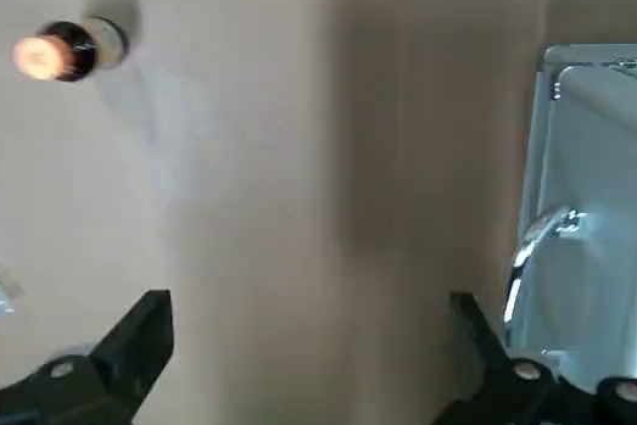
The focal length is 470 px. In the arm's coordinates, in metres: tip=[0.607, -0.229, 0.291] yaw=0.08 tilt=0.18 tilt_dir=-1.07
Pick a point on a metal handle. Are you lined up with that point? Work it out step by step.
Metal handle: pixel (559, 219)
Where the gripper would land: (311, 111)
Offset right in the image ≈ 0.137 m
Offset up in the image ≈ -0.022 m
Image right, in the arm's axes = (cos(yaw), sin(yaw)) = (cos(0.08), sin(0.08)) = (0.997, 0.080)
Image up, in the arm's axes = (-sin(yaw), cos(yaw)) = (-0.080, 0.997)
Move = offset right × image right + offset up × image up = 0.137 × (0.997, 0.080) + (-0.022) × (-0.080, 0.997) = (0.138, -0.011) m
New position = tip + move = (0.607, -0.229) + (0.138, -0.011) = (0.745, -0.240) m
Length of the move = √(0.138² + (-0.011)²) = 0.138 m
Lined up (within 0.02 m)? 0.138 ≥ 0.02, so no
